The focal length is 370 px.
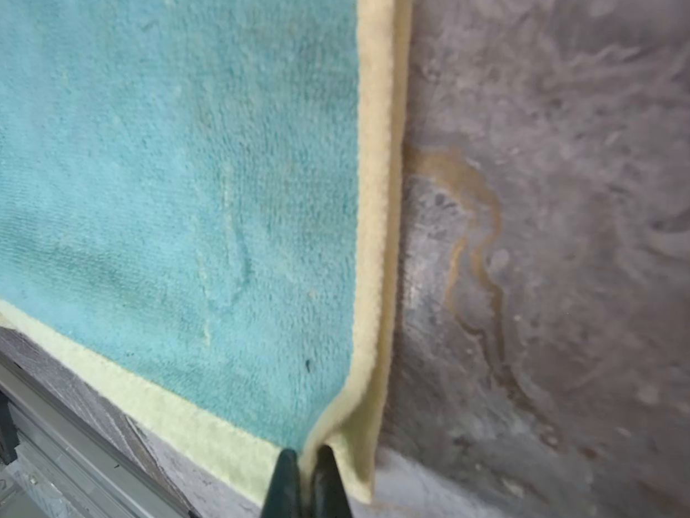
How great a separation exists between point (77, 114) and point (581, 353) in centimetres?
13.5

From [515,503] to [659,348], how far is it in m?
0.05

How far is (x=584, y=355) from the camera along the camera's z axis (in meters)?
0.07

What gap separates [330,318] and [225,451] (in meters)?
0.06

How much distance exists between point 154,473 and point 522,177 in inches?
7.95

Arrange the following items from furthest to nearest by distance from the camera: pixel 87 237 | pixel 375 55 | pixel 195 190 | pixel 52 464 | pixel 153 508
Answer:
pixel 52 464
pixel 153 508
pixel 87 237
pixel 195 190
pixel 375 55

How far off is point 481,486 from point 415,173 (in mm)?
72

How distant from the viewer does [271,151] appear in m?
0.08

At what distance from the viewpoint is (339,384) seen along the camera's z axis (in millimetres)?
93

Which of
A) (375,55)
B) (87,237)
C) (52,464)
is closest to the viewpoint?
(375,55)

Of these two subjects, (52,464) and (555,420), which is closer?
(555,420)

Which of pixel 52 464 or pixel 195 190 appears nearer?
pixel 195 190

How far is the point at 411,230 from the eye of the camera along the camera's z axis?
8.2 cm

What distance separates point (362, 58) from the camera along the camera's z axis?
0.230ft

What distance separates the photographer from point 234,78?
7.8cm

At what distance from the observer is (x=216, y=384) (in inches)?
4.32

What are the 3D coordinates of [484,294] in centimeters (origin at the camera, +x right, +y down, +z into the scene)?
(2.8, 0.7, 7.9)

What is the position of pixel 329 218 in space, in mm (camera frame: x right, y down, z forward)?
(-4, -8, 82)

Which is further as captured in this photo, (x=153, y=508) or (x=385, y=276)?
(x=153, y=508)

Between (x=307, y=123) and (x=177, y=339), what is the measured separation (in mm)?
75

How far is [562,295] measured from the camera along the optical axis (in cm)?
7.4

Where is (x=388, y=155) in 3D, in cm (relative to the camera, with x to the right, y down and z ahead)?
(0.8, -1.9, 7.5)

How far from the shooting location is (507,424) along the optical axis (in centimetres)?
8.6
